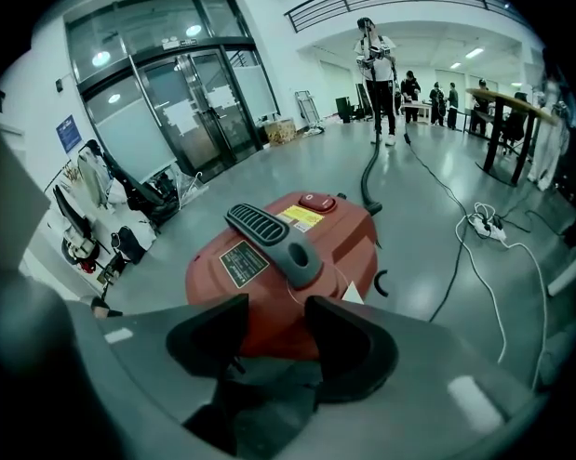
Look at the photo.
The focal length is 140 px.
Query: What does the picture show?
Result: A gripper is in front of a red vacuum cleaner with a grey handle on a smooth grey floor, with cables, glass doors and several people in the background.
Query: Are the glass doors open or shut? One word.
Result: Shut
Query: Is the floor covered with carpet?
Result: No, the floor is smooth and grey.
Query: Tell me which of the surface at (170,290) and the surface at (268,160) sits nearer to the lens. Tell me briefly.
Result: The surface at (170,290).
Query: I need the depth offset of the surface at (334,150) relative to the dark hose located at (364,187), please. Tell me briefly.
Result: 81 centimeters, approximately.
